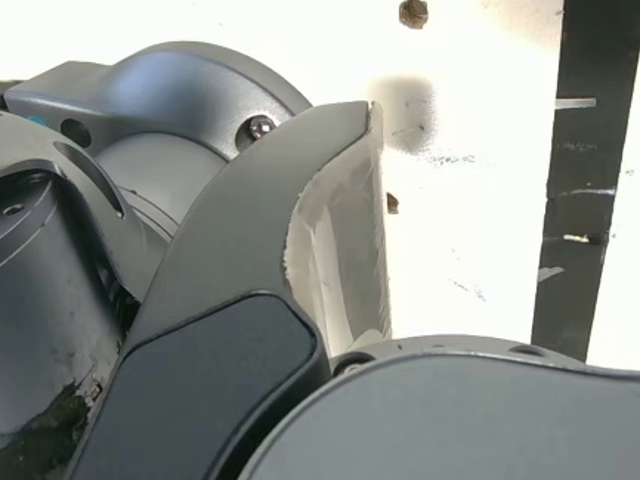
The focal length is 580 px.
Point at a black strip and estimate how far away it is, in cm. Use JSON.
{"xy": [605, 8], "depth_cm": 15.1}
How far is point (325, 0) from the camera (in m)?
0.173
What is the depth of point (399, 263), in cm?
21.6
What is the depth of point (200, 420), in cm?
6.0
